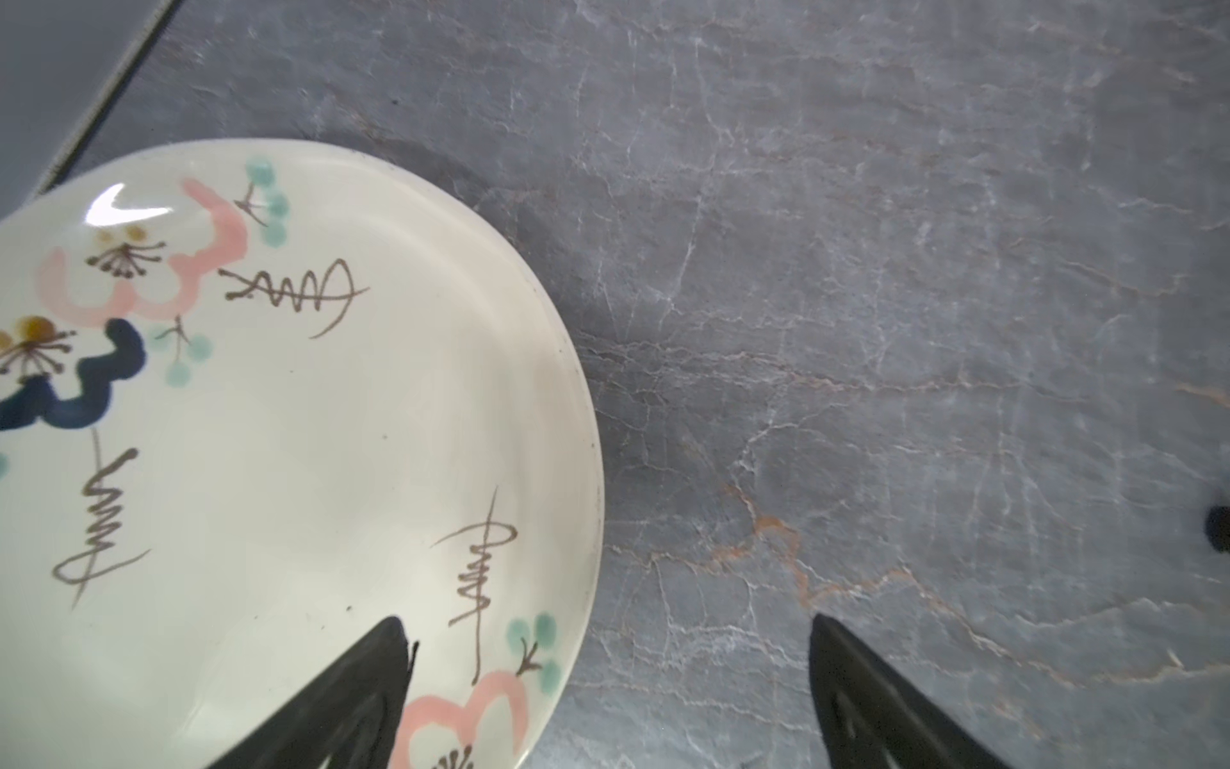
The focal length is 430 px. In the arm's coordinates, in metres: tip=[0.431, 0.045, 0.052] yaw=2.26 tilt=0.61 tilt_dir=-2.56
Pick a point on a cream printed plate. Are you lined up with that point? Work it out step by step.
Cream printed plate: at (301, 430)
Spot straight below the gripper: (601, 601)
Error right in the picture ≈ -0.093 m
Error up in the picture ≈ 0.044 m
Picture right, in the arm's axes = (cos(yaw), sin(yaw)) = (cos(2.26), sin(2.26)) = (-0.636, 0.772)
Picture up, in the arm's axes = (-sin(yaw), cos(yaw)) = (-0.772, -0.636)
Move = error right × picture right + error up × picture up = -0.093 × (-0.636, 0.772) + 0.044 × (-0.772, -0.636) = (0.025, -0.100) m
Goal = tip + move = (0.431, 0.045) + (0.025, -0.100) = (0.456, -0.055) m
Distance to move = √(0.025² + (-0.100)²) = 0.103 m
Lined up (within 0.02 m)? 0.103 ≥ 0.02, so no
